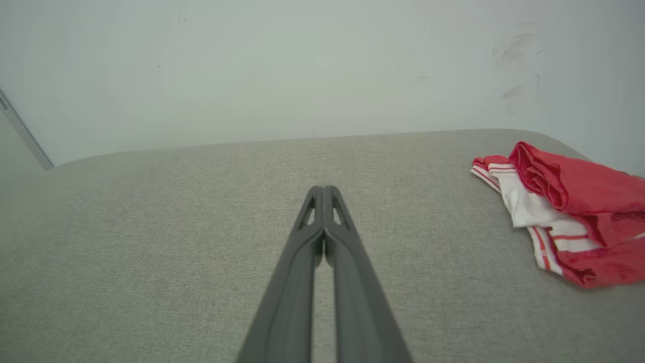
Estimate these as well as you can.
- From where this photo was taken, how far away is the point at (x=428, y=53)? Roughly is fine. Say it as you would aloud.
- five hundred forty-six millimetres
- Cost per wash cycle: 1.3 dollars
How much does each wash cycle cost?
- Each wash cycle costs 1.3 dollars.
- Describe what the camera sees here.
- A dark gripper reaches in from the bottom over a plain grey surface, with a pale wall behind it. Red and white cloth lies folded or crumpled at the right side. The rest of the surface looks empty.
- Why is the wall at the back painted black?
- The wall at the back isn't black; it is a pale, whitish colour.
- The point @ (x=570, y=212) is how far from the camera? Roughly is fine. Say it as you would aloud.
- two hundred three millimetres
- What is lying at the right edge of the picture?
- Crumpled red and white cloth
